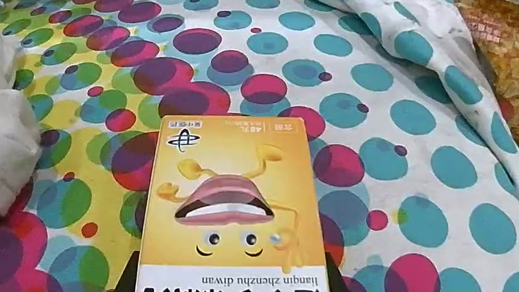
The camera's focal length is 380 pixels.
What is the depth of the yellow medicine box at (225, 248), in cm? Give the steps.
Actual span: about 5.1 cm
Edge pixels: (140, 247), (325, 251)
Span in pixels = sqrt((325 - 140)^2 + (251 - 247)^2) = 185 px
Depth = focal length * actual span / span in pixels = 380 * 5.1 / 185 = 10.5 cm
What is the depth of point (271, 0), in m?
0.252
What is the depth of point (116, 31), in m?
0.228
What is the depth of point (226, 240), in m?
0.102
